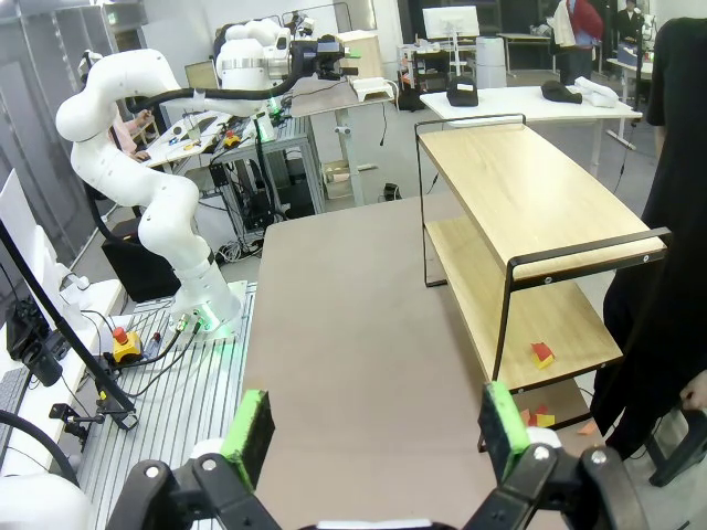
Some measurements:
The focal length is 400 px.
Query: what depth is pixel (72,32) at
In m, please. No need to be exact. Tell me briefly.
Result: The distance between the lens and pixel (72,32) is 3.12 m.
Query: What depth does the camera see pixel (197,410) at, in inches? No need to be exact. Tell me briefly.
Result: Pixel (197,410) lies at roughly 34 in from the camera.
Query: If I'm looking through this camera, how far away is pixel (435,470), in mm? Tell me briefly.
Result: The estimated depth of pixel (435,470) from the camera is 537 mm.
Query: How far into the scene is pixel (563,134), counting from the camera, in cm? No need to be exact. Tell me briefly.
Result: The distance from the camera to pixel (563,134) is 347 cm.
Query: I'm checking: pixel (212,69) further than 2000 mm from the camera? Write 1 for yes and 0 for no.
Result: 1
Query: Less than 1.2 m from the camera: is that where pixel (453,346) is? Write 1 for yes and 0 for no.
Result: 1
